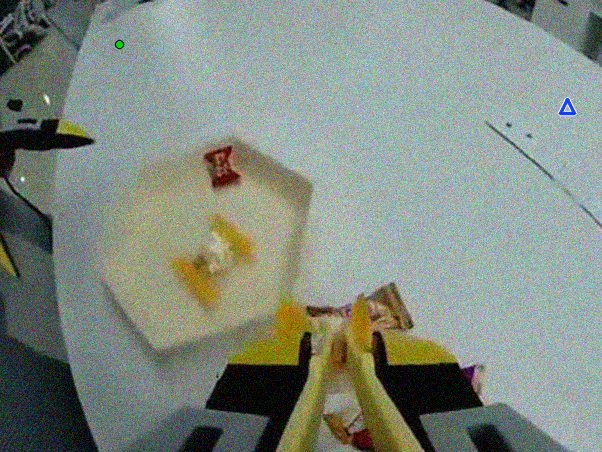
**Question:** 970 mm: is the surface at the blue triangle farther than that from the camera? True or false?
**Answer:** false

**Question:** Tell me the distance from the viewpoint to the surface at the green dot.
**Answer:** 636 mm

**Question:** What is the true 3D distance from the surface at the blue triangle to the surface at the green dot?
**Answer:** 1021 mm

